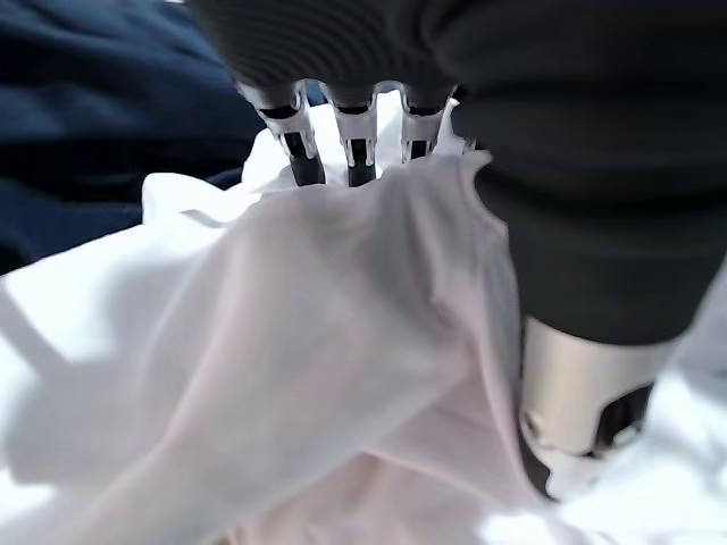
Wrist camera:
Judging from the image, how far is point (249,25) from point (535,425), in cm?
roughly 10.5 cm
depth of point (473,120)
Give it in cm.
roughly 5.8 cm
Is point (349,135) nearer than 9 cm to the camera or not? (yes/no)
no
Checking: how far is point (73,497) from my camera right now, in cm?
roughly 10.4 cm
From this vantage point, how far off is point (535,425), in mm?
roughly 86 mm
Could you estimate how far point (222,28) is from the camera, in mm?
roughly 68 mm
